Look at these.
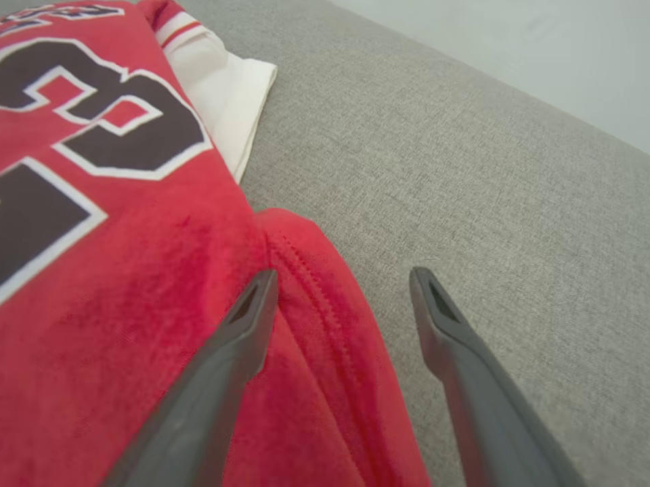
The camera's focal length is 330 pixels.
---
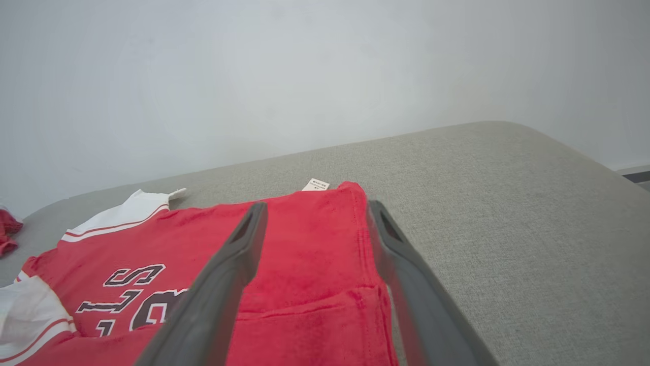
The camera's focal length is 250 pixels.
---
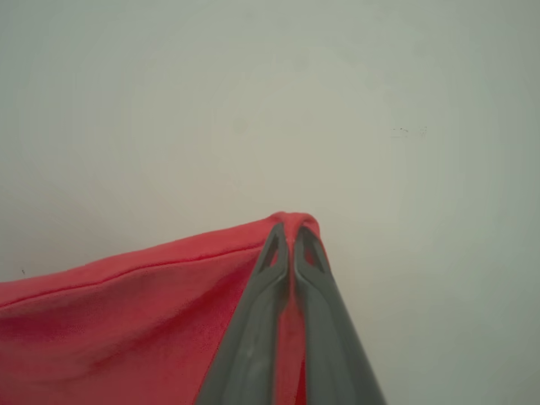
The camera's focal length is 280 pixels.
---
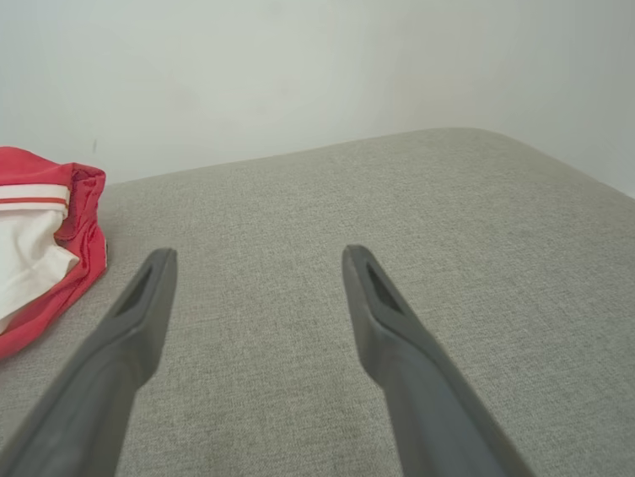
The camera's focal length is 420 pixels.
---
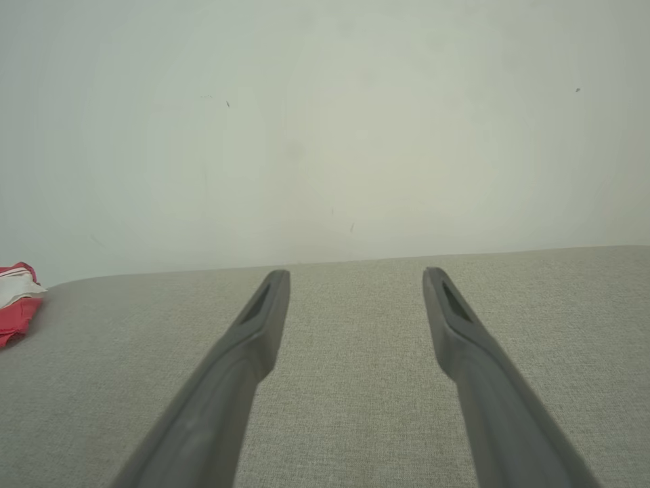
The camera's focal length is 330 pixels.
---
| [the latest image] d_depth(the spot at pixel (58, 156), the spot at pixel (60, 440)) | 46.8 cm. |
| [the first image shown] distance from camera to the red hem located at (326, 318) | 10.3 cm. |
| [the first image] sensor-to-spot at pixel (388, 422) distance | 8.8 cm. |
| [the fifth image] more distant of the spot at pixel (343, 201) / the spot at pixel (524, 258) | The spot at pixel (343, 201). |
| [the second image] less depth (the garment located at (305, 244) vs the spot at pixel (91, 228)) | The garment located at (305, 244). |
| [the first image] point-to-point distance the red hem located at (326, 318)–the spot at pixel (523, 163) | 13.9 cm. |
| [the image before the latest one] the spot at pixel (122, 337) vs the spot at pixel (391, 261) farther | The spot at pixel (391, 261). |
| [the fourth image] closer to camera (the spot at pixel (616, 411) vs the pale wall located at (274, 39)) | The spot at pixel (616, 411). |
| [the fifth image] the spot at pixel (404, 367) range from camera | 26.3 cm. |
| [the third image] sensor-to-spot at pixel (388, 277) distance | 24.1 cm. |
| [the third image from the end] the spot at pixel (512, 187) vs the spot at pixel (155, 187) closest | The spot at pixel (512, 187). |
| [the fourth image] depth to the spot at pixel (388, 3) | 54.2 cm. |
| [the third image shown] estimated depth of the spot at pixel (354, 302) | 25.3 cm. |
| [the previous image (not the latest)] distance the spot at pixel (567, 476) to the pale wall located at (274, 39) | 52.6 cm. |
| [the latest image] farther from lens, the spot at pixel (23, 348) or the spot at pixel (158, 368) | The spot at pixel (23, 348). |
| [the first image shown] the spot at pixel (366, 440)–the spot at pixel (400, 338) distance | 3.5 cm. |
